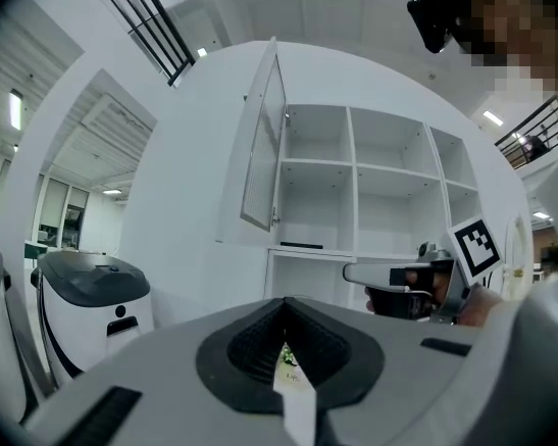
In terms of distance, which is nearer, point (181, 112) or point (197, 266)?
point (197, 266)

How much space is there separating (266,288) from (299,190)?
0.48 metres

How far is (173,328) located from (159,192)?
119.6 cm

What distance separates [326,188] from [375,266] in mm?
598

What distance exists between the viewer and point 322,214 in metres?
0.72

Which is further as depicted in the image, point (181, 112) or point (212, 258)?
point (181, 112)

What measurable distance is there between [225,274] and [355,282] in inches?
27.60

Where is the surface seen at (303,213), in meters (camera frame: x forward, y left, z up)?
(0.730, -0.117, 0.044)

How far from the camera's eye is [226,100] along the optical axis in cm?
96.7

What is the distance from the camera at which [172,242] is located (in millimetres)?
824

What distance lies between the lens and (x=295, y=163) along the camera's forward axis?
545mm

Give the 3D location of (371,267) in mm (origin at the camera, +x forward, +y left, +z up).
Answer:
(162, -109, -54)

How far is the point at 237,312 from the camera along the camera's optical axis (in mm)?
85

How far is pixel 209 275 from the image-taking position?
2.468 ft

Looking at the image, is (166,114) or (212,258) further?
(166,114)

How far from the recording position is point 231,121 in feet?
2.98

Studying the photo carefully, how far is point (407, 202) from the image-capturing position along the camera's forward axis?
660 millimetres

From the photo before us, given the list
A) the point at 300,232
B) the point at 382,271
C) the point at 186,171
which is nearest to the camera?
the point at 382,271

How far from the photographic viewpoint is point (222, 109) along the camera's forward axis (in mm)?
951

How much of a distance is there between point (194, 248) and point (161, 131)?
1.18m

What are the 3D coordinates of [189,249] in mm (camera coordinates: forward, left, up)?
(797, 507, -153)

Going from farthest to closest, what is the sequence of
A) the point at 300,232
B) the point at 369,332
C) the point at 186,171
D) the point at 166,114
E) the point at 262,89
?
the point at 166,114, the point at 186,171, the point at 300,232, the point at 262,89, the point at 369,332

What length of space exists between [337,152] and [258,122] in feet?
2.00
